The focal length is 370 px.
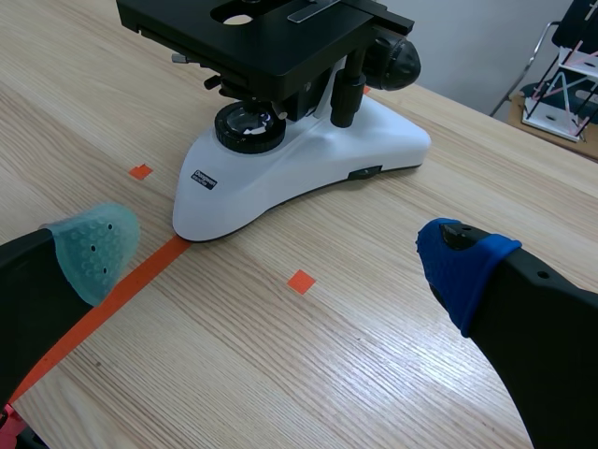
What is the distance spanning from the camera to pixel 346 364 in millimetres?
293

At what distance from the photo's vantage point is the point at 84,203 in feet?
1.19

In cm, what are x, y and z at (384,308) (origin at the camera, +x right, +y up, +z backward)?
(7.1, -7.7, -32.7)

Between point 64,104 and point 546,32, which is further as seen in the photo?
point 546,32

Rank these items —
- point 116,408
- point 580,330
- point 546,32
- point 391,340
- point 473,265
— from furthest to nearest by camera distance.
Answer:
1. point 546,32
2. point 391,340
3. point 116,408
4. point 473,265
5. point 580,330

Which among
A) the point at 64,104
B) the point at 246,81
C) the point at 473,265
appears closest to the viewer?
the point at 473,265

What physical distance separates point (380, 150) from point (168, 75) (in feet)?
1.06

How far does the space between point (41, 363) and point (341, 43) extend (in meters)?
0.32

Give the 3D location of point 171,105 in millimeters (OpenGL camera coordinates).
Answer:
(-172, 151, -468)

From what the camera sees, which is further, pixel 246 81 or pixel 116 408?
pixel 116 408

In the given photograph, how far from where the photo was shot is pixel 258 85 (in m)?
0.21

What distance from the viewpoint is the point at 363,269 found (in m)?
0.35

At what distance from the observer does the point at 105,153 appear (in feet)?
1.33

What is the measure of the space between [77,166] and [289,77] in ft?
0.98

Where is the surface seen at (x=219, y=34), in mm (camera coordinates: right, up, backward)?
(-53, 116, -223)

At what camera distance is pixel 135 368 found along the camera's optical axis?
0.898 feet

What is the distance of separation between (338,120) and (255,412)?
0.835 feet

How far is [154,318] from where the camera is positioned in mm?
298

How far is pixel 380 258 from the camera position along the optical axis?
35.9cm

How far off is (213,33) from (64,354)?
25.6cm

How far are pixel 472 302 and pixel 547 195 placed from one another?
1.421 feet

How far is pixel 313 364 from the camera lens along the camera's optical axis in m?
0.29

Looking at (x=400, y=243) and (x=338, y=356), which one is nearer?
(x=338, y=356)
